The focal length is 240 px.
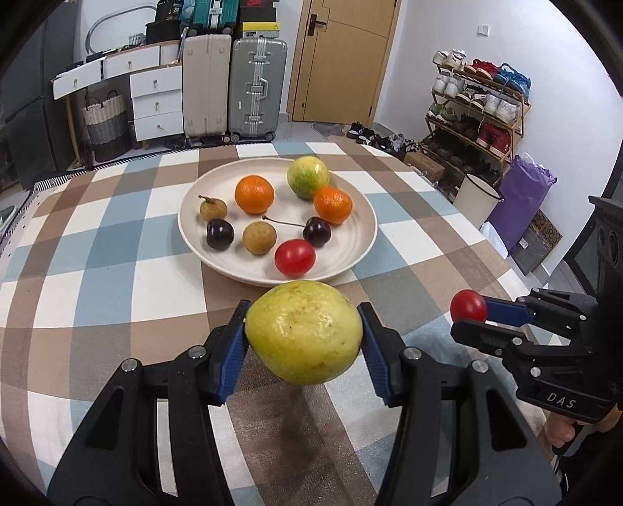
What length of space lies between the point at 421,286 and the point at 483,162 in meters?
1.899

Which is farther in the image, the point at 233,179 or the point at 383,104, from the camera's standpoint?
the point at 383,104

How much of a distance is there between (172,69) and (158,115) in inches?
15.20

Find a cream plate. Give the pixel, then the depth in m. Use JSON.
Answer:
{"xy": [337, 250], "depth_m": 0.276}

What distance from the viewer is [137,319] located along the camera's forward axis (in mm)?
178

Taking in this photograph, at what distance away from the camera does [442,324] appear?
22.1cm

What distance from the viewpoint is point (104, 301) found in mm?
179

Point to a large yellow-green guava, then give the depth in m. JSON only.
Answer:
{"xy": [304, 336], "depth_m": 0.086}

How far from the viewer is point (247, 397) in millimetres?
154

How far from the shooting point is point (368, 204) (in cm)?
30.6

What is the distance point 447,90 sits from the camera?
1.357 metres

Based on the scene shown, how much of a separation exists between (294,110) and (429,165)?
152.9cm

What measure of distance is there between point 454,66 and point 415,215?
1886 mm

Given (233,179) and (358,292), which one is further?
(233,179)

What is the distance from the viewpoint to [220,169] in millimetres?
322

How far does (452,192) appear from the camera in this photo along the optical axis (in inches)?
63.14

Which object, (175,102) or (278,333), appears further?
(175,102)

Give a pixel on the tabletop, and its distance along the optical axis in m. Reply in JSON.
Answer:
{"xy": [116, 295], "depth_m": 0.188}

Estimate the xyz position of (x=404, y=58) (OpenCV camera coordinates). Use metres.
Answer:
(1.122, -2.089, 1.913)

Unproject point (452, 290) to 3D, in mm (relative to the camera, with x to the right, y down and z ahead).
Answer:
(188, 58, 260)
